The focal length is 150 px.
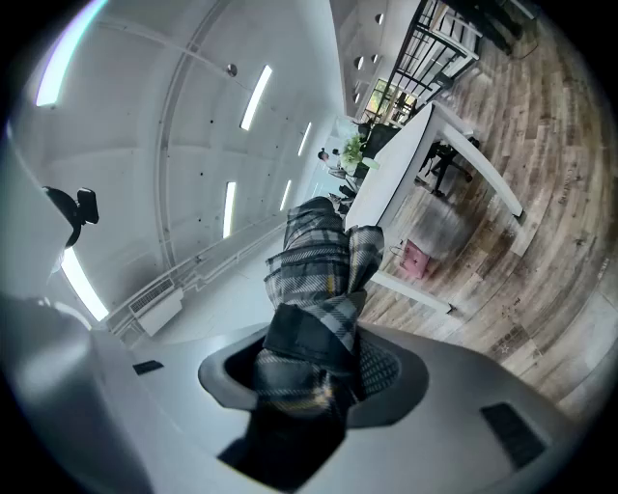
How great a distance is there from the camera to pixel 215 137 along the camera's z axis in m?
2.220

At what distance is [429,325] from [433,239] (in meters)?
0.735

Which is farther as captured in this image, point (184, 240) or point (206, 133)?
point (184, 240)

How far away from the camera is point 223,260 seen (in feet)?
11.522

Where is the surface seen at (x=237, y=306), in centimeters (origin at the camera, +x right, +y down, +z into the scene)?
(-169.4, 135.3, 302.3)

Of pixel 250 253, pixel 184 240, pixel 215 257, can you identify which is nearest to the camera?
pixel 184 240

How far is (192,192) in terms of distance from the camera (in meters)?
2.382

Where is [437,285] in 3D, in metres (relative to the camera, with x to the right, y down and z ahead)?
(0.931, 0.277, 0.860)

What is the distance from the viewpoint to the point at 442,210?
3.466 ft

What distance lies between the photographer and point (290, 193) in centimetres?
623.2

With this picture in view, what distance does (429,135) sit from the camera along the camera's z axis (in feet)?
1.173

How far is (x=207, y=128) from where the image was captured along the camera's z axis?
1.921 m

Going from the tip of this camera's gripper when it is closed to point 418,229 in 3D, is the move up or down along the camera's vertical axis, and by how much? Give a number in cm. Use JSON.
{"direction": "up", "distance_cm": 24.9}

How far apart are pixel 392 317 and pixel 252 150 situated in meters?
4.766

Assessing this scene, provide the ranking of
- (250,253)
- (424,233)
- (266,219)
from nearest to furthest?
(424,233) < (250,253) < (266,219)

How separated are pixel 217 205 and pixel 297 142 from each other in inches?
158.86

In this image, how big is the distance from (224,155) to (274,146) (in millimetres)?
2300

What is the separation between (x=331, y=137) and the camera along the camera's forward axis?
189.72 inches

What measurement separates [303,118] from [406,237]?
5.964 metres

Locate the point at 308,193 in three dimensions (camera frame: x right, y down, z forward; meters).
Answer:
(-0.106, -2.341, 6.120)

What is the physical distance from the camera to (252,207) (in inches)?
195.35

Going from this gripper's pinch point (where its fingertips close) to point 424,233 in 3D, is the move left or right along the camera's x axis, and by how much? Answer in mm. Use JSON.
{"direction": "right", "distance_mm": 1135}

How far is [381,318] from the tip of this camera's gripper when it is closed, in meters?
1.572

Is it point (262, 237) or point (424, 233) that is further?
point (262, 237)

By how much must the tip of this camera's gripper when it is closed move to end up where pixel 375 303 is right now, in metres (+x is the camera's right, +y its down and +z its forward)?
(0.764, 0.609, 1.482)

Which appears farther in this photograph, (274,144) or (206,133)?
(274,144)

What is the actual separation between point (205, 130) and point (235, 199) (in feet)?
6.926
